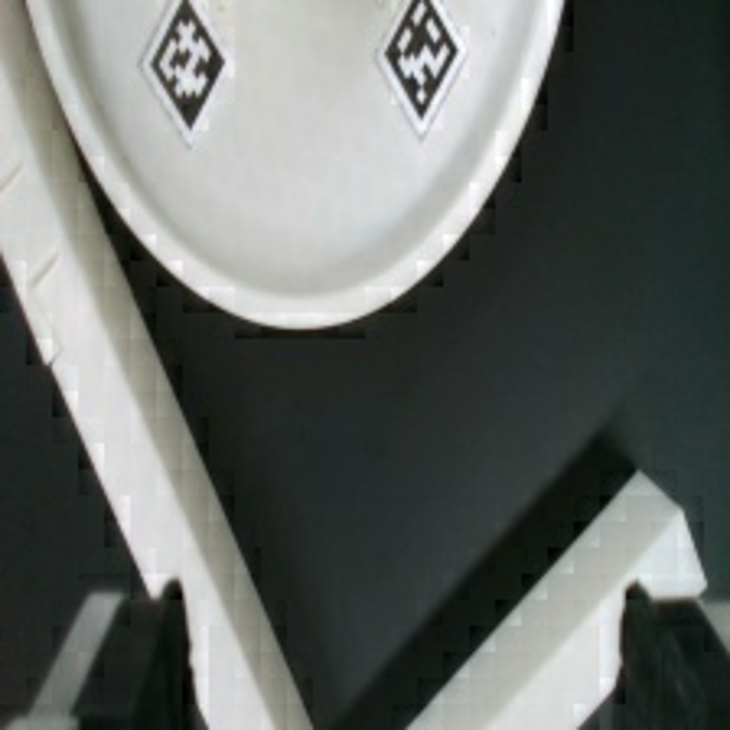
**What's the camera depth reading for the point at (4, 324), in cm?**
20.4 cm

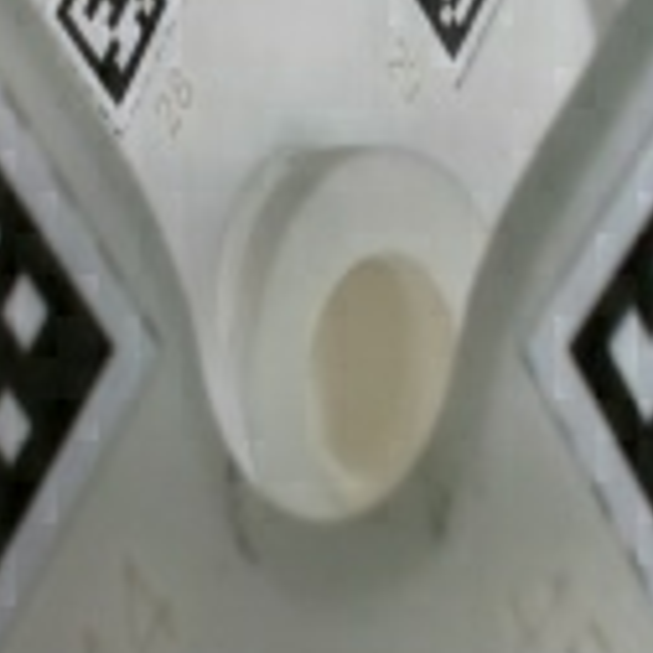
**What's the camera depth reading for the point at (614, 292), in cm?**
6.3 cm

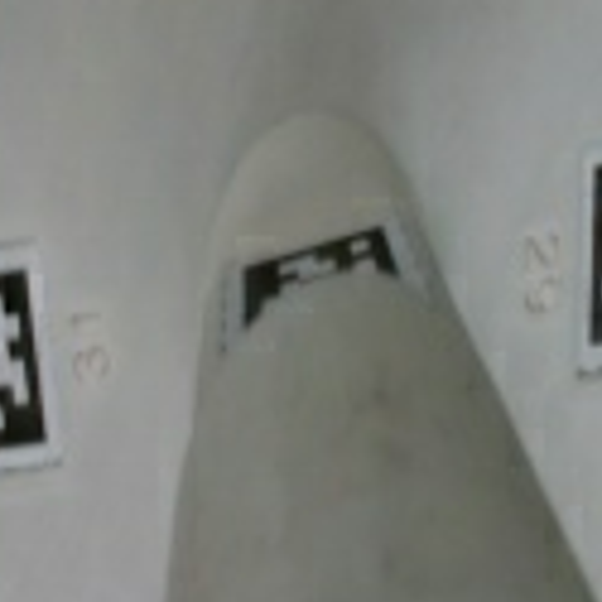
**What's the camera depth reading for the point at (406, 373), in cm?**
7.0 cm

